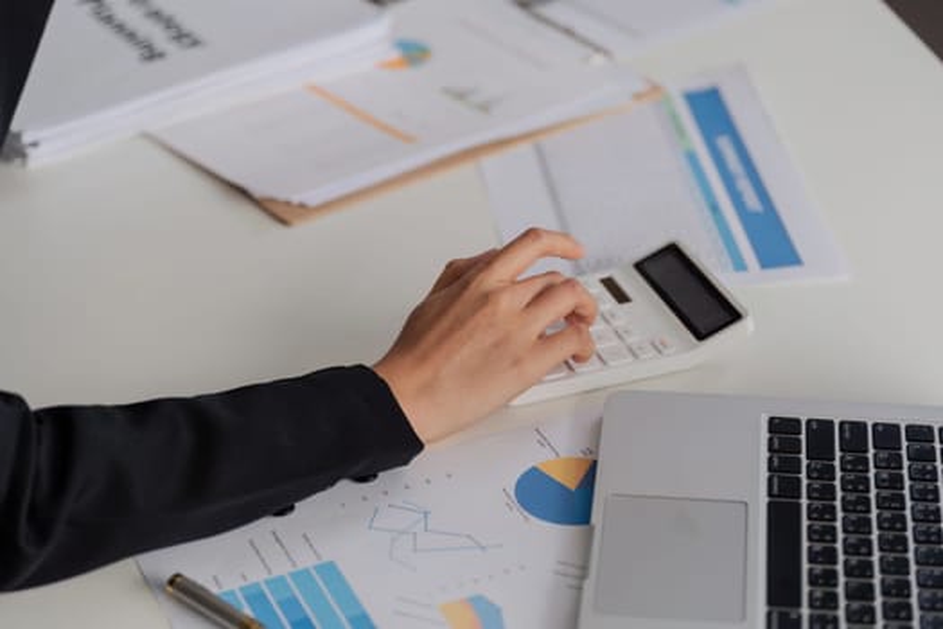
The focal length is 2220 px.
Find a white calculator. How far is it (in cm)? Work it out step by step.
Position in the image: (649, 324)
Endpoints: (512, 401), (721, 284)
Size in pixels = √((721 − 512)² + (401 − 284)²) = 240 px
Real size ≈ 14.5 cm
Depth = focal length × real size ÷ size in pixels = 2220 × 14.5 ÷ 240 = 134.1 cm
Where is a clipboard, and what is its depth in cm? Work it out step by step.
Position in the image: (437, 166)
Endpoints: (272, 216), (663, 90)
Size in pixels = √((663 − 272)² + (216 − 90)²) = 411 px
Real size ≈ 27.6 cm
Depth = focal length × real size ÷ size in pixels = 2220 × 27.6 ÷ 411 = 149.1 cm
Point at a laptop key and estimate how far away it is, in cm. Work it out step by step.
Position in the image: (784, 554)
Endpoints: (784, 500), (785, 606)
Size in pixels = √((785 − 784)² + (606 − 500)²) = 106 px
Real size ≈ 5.7 cm
Depth = focal length × real size ÷ size in pixels = 2220 × 5.7 ÷ 106 = 119.4 cm
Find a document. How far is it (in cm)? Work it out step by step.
Position in the image: (672, 187)
Endpoints: (482, 169), (812, 202)
Size in pixels = √((812 − 482)² + (202 − 169)²) = 332 px
Real size ≈ 22.4 cm
Depth = focal length × real size ÷ size in pixels = 2220 × 22.4 ÷ 332 = 149.8 cm
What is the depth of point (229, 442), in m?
1.24
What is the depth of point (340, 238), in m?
1.47
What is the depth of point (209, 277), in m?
1.44
